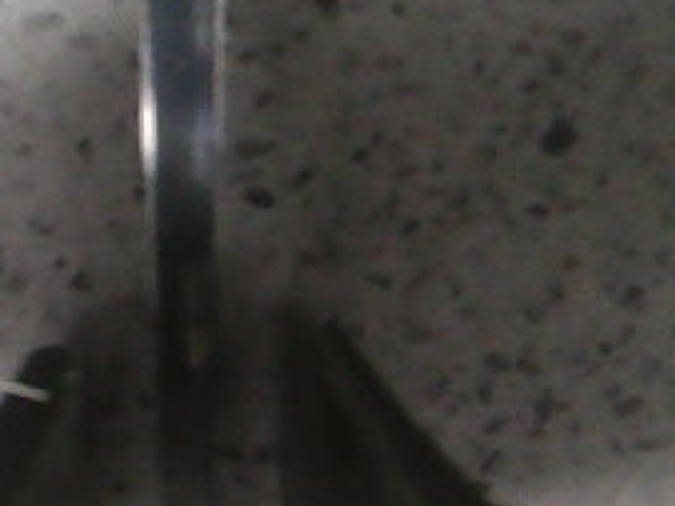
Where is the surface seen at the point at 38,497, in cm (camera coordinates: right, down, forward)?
(-2.2, 1.8, 8.9)

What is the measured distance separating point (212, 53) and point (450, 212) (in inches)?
1.17

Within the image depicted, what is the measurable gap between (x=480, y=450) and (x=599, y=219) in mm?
28

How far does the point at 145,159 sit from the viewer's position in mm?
118

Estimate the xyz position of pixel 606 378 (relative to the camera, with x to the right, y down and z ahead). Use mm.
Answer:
(28, 13, 136)

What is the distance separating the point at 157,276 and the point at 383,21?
0.03 m

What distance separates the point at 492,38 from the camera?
0.12 meters

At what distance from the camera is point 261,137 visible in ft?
0.39

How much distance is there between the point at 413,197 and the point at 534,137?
0.01m

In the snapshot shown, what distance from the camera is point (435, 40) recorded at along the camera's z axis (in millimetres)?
119

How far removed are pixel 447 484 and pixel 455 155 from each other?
4.2cm

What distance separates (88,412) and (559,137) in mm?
55

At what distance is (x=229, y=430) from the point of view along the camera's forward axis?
131 mm

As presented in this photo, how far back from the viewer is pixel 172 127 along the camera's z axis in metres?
0.12

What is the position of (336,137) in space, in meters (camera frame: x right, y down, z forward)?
(0.000, -0.011, 0.121)

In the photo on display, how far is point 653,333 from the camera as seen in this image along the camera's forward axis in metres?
0.14

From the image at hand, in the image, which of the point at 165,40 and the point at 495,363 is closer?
the point at 165,40

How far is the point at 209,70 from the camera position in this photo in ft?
0.38

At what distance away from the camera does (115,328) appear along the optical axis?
0.409 feet
